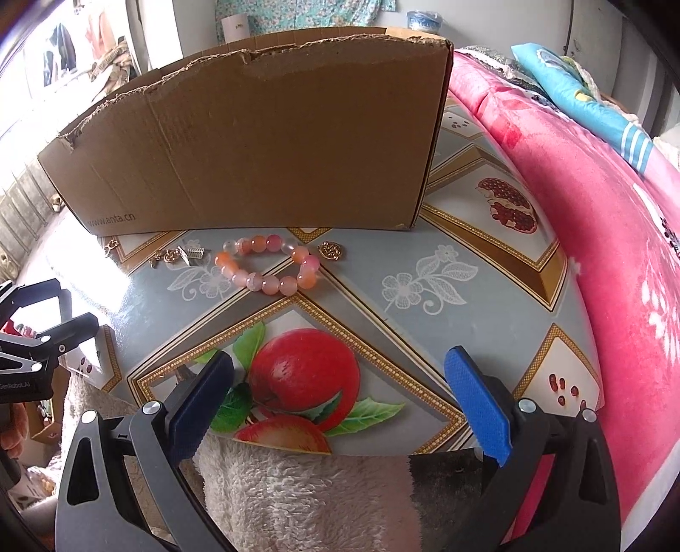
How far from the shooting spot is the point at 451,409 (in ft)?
0.326

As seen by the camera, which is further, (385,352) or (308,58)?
(385,352)

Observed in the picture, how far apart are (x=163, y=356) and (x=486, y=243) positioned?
20.4cm

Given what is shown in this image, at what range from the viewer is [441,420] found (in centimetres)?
9.7

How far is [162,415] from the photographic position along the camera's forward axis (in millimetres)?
62

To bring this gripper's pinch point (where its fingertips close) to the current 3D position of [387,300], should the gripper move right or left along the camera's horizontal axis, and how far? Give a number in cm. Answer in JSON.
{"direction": "right", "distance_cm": 2.5}

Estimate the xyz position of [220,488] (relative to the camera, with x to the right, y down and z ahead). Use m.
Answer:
(-0.059, 0.106, 0.092)

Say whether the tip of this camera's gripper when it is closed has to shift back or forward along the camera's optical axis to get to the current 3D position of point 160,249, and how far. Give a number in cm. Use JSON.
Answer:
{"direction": "forward", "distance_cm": 2.9}

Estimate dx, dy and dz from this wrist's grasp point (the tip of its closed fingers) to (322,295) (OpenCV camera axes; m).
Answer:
(-0.009, -0.029, 0.006)

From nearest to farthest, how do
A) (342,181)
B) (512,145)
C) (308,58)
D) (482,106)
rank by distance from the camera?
(308,58) → (342,181) → (512,145) → (482,106)

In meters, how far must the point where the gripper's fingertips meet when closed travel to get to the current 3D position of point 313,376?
0.022

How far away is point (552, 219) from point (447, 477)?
24.9 centimetres

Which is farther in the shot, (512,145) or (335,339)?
(512,145)

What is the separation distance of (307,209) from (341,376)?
0.093 meters

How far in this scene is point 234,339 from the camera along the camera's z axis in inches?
4.81

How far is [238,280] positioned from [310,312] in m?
0.044

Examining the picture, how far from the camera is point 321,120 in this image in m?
0.099

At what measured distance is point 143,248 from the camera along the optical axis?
16.0 cm

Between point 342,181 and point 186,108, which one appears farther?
point 342,181

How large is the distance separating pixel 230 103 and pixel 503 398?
0.158m

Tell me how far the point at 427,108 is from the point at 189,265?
0.523 feet

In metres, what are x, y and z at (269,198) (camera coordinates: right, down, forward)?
(-0.038, -0.047, 0.141)

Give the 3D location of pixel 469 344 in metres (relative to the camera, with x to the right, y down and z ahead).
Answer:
(0.066, 0.031, 0.115)

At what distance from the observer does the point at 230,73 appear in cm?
7.6

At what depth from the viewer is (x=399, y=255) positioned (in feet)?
0.483

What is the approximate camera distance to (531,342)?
110 millimetres

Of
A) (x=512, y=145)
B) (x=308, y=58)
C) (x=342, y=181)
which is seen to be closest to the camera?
(x=308, y=58)
